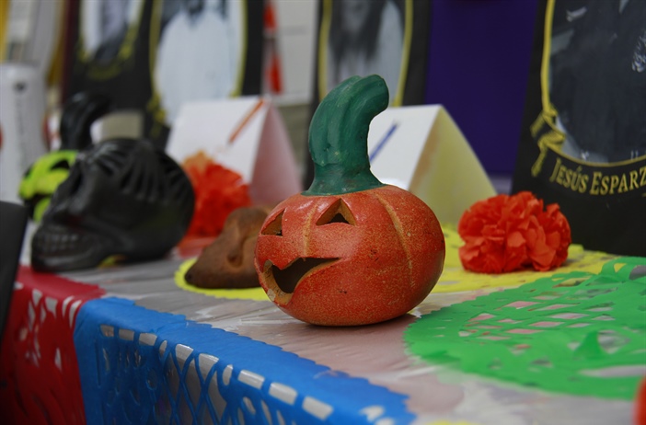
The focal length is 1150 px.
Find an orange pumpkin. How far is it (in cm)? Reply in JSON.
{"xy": [348, 226], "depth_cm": 61.5}
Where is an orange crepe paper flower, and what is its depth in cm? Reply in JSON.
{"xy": [513, 235], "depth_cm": 73.2}
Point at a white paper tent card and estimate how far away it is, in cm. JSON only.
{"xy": [240, 143], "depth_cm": 110.0}
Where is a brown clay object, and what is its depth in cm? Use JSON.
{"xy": [230, 253], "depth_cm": 78.1}
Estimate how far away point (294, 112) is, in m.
1.406
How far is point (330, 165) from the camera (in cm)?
63.5
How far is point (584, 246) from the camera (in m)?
0.795
